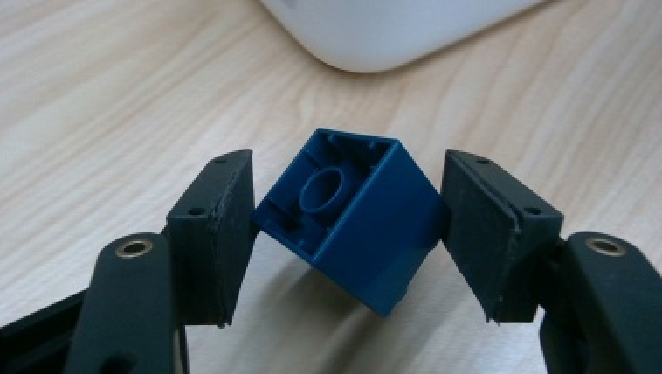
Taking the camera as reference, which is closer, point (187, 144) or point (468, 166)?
point (468, 166)

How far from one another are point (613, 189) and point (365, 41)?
105 mm

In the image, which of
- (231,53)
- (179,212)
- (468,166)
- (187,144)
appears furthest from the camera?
(231,53)

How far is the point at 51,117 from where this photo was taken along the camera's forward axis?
0.491 feet

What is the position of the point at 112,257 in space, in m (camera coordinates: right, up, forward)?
(-0.039, -0.013, 0.067)

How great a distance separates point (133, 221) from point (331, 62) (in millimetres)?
95

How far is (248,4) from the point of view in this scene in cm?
18.9

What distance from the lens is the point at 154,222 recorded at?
127 millimetres

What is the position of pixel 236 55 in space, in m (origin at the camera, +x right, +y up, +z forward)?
(-0.043, 0.059, 0.170)

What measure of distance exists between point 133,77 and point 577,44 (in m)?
0.201

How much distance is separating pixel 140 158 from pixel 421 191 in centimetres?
10.7

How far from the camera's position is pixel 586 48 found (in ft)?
0.577

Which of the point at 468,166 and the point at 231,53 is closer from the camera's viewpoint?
the point at 468,166

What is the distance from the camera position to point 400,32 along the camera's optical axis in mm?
139

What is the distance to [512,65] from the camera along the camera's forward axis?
170mm

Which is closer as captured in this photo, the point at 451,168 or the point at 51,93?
the point at 451,168

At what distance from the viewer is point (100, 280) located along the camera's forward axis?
0.062 metres

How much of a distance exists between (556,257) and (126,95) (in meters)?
0.163

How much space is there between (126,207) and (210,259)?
7.4 cm

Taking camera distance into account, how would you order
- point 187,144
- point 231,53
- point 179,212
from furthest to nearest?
1. point 231,53
2. point 187,144
3. point 179,212

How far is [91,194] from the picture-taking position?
0.132 meters

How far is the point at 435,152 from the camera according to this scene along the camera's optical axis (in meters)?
0.145

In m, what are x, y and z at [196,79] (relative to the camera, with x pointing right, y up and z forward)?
(-0.058, 0.046, 0.162)
